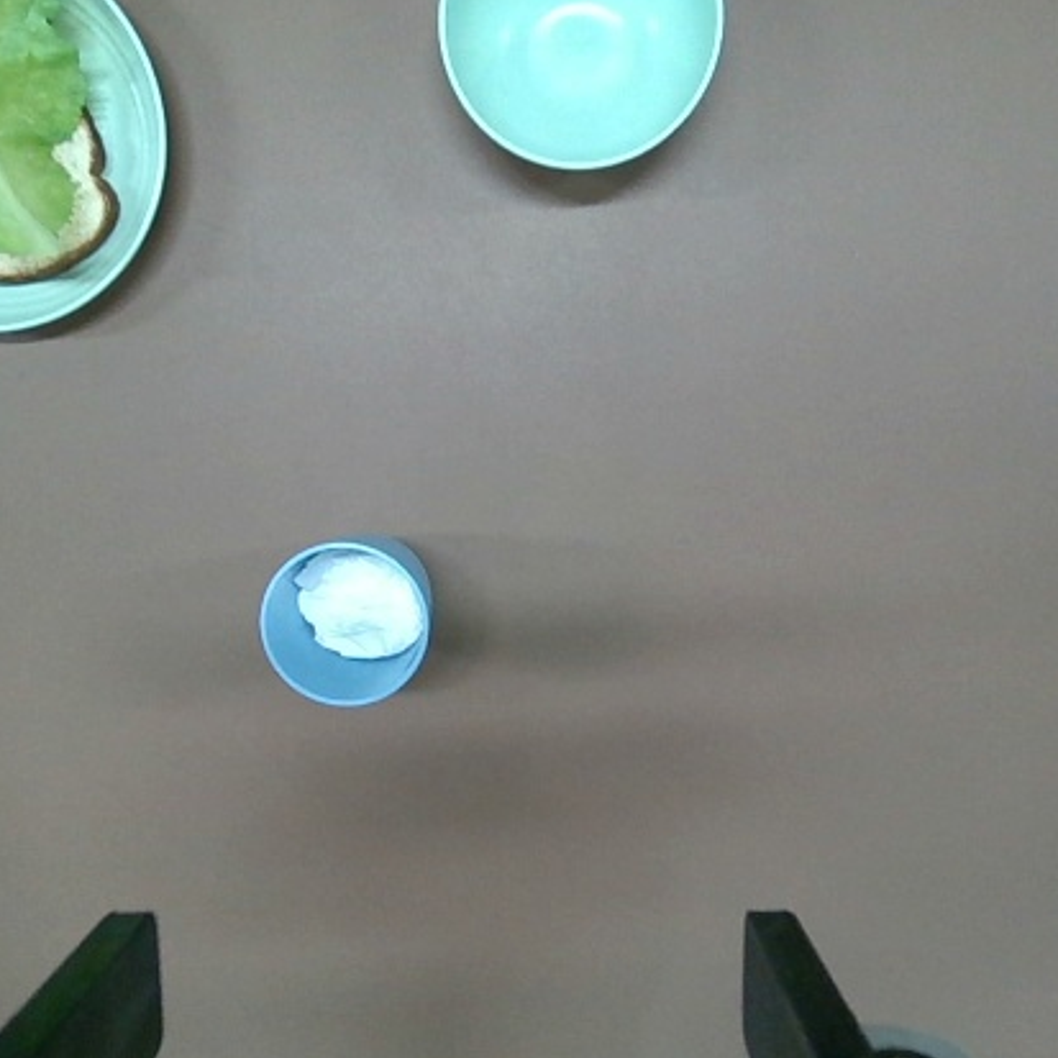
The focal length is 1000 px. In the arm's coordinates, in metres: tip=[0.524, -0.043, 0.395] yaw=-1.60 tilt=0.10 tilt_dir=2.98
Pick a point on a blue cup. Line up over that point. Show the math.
Blue cup: pixel (331, 677)
Where the gripper would land: (509, 536)
Gap right in the picture ≈ -0.088 m
Gap up in the picture ≈ -0.059 m
Picture right, in the arm's axes = (cos(yaw), sin(yaw)) = (cos(-1.60), sin(-1.60)) = (-0.029, -1.000)
Picture up, in the arm's axes = (-sin(yaw), cos(yaw)) = (1.000, -0.029)
Move = gap right × picture right + gap up × picture up = -0.088 × (-0.029, -1.000) + (-0.059) × (1.000, -0.029) = (-0.056, 0.090) m
Goal = tip + move = (0.524, -0.043) + (-0.056, 0.090) = (0.468, 0.047) m
Distance to move = √((-0.056)² + 0.090²) = 0.106 m
Already lined up (within 0.02 m)? 0.106 ≥ 0.02, so no
